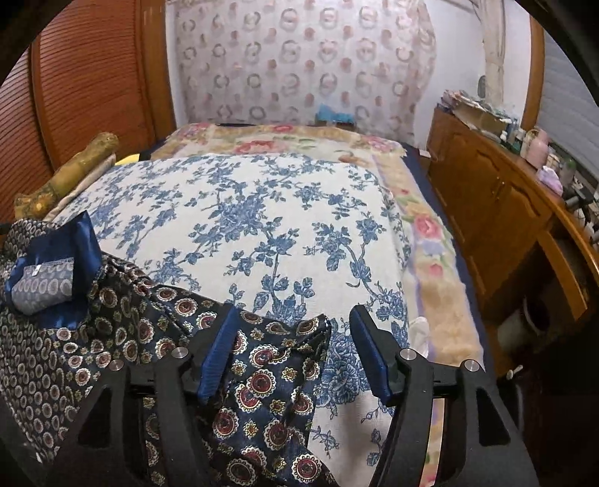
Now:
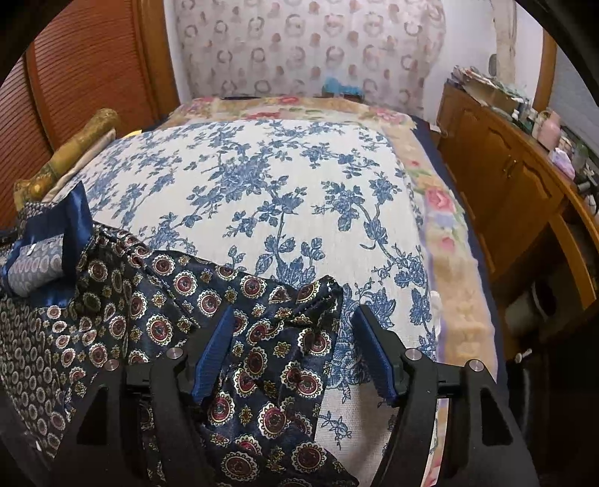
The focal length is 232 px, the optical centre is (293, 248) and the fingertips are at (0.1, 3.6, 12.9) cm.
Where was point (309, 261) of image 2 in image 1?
[301, 299]
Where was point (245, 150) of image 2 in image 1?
[242, 188]
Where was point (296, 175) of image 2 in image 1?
[289, 217]
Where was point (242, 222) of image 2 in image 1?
[241, 262]
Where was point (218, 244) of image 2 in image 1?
[220, 281]
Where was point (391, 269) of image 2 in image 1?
[373, 304]
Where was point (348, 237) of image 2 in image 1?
[336, 276]
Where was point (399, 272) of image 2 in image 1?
[380, 307]
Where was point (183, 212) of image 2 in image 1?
[186, 249]
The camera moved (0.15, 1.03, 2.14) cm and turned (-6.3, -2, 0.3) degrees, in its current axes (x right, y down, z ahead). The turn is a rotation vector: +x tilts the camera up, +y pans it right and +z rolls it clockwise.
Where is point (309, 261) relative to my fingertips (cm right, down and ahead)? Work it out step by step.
Same point in image 1: (301, 299)
Lens distortion: small
Without the rotation = (301, 299) rotated by (6.3, 2, -0.3) degrees = (309, 273)
Disparity in y = 273 − 261 = 12 px
Pixels from centre = 273 − 248 = 25 px
Depth = (focal length × move down − pixels from centre × move ahead) ÷ disparity = (232 × 1.03 − 25 × 2.14) ÷ 12 = (238.96 − 53.5) ÷ 12 = 185.46 ÷ 12 = 15.5 cm
Right of the camera = (x − centre x) × depth ÷ focal length = (309 − 293) × 15.5 ÷ 232 = 1.1 cm
Down from the camera = (y − centre y) × depth ÷ focal length = (261 − 248) × 15.5 ÷ 232 = 0.9 cm
From the fingertips = (right, down, depth) − fingertips = (1.1, 0.9, 15.5) − (0.1, 3.6, 12.9) = (1.0, -2.7, 2.6) cm
Would closing now pinch that exact spot? no
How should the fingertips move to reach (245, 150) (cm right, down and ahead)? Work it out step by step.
Same point in image 1: (242, 188)
Lens distortion: too large to triangulate
Estimated depth ≈ 24.7 cm
Right of the camera ≈ -5.6 cm
Down from the camera ≈ -11.4 cm
From the fingertips = (right, down, depth) − fingertips = (-5.6, -11.4, 24.7) − (0.1, 3.6, 12.9) = (-5.7, -15.0, 11.8) cm
Would closing now pinch that exact spot? no
